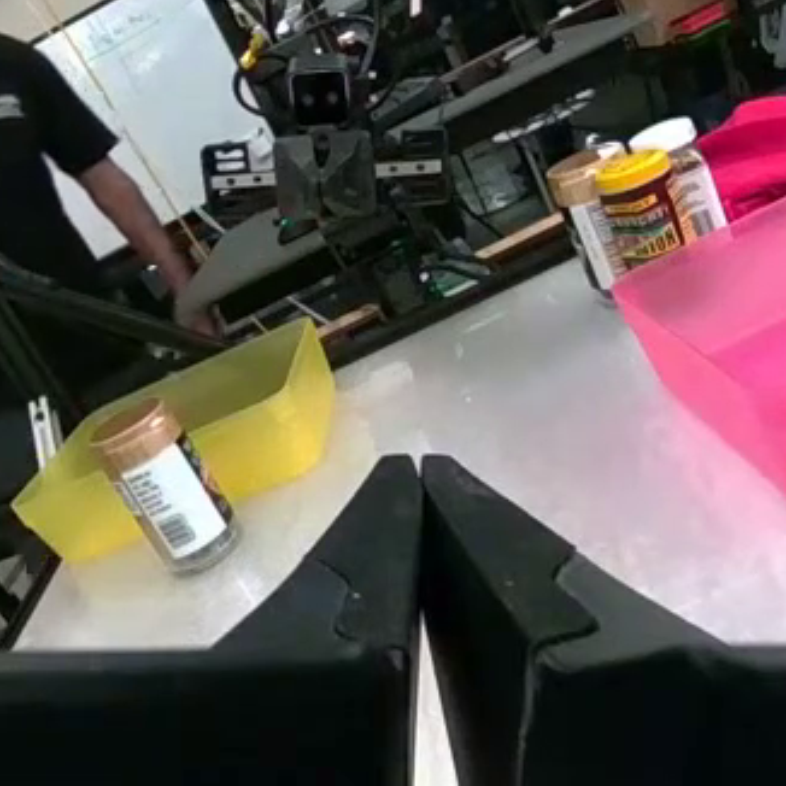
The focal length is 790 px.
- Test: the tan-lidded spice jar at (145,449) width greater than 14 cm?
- No
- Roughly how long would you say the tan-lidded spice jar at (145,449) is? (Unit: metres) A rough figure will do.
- I make the tan-lidded spice jar at (145,449) about 0.12 m.
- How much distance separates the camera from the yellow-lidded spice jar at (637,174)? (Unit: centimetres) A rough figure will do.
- Somewhere near 51 cm.
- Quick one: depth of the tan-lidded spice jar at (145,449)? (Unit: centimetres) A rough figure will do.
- That's 50 cm.
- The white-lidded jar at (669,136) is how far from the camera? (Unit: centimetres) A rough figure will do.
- Looks like 56 cm.
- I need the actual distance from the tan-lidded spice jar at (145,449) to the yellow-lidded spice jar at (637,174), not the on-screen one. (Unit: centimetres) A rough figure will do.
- I'd say 36 cm.
